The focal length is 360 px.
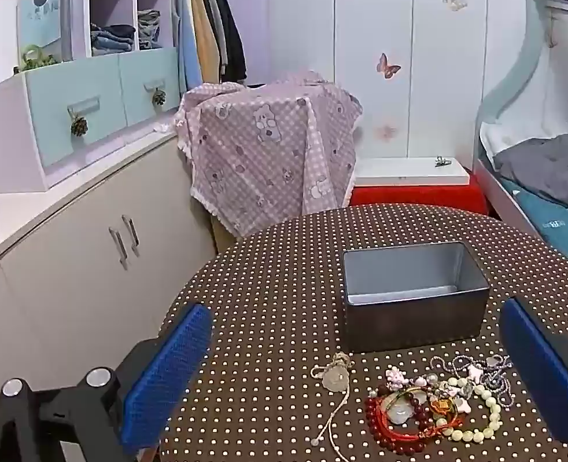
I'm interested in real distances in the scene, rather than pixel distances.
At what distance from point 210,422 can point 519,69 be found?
1.941 meters

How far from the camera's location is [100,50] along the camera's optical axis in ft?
2.803

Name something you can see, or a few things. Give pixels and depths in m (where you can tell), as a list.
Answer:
- grey rectangular box (415,295)
- pale green bead bracelet (482,422)
- red bead bracelet (383,428)
- grey beaded chain (499,382)
- corded pendant (335,379): 0.311 m

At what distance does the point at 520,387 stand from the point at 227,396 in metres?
0.274

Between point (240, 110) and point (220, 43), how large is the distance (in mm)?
502

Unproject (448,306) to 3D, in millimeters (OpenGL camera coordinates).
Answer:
(150, -73, -304)

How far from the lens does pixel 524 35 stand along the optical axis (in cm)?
131.9

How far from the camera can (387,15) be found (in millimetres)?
1469

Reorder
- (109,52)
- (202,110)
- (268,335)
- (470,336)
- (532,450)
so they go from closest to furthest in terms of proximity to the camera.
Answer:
(532,450)
(470,336)
(268,335)
(109,52)
(202,110)

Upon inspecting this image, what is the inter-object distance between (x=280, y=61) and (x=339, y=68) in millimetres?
306

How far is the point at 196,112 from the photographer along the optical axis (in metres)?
1.168

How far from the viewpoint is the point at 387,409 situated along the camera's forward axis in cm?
26.6

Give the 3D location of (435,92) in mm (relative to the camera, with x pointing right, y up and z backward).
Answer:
(752, 704, -1597)

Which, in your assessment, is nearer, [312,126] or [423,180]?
[312,126]

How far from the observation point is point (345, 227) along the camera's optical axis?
57.2 centimetres

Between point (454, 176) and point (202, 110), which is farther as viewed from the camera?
point (454, 176)

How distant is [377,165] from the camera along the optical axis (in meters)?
1.714

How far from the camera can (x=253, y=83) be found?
1673 mm
